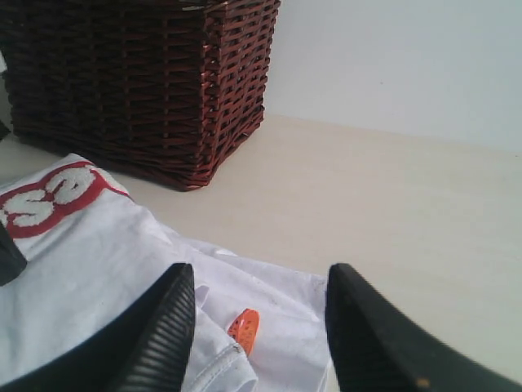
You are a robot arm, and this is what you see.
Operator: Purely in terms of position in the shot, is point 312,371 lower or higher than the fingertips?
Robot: lower
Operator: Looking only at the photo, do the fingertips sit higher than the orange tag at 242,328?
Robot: yes
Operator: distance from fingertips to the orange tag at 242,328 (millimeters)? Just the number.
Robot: 197
